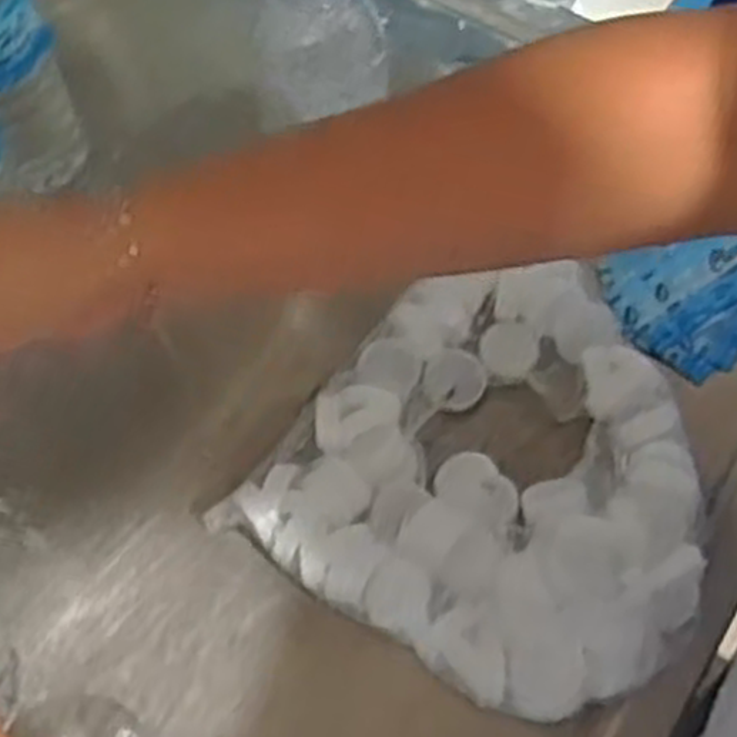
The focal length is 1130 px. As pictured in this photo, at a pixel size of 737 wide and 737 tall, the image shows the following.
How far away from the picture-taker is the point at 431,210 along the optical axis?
39.4 centimetres

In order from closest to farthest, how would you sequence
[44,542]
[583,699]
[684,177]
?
[684,177] < [583,699] < [44,542]

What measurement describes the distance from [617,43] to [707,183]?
57 millimetres

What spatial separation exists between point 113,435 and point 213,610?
0.355 feet

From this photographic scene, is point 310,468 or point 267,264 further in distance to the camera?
point 310,468

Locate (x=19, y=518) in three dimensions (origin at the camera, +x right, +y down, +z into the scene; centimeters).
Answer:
(-16.7, 7.1, 55.6)

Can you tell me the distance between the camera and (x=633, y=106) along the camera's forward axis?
1.230 ft

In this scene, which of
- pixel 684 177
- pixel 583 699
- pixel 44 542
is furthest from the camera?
pixel 44 542

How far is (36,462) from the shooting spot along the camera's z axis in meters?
0.576

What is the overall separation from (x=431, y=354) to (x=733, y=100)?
240 mm

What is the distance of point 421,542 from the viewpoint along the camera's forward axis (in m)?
0.529

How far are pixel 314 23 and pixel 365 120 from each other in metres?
0.100

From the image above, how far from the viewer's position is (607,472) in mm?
541

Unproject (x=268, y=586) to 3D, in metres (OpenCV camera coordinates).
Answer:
(-0.048, 0.105, 0.555)

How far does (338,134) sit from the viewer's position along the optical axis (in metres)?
0.385

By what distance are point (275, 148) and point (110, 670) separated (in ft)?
0.902

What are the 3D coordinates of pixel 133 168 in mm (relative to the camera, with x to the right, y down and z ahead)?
(-173, -148, 843)

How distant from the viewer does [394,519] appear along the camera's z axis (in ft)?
1.763

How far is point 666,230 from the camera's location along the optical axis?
0.400 metres

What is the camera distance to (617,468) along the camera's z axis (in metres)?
0.534

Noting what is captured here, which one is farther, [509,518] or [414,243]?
[509,518]

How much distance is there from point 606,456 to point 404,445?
99 mm

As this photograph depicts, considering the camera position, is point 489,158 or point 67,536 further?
point 67,536
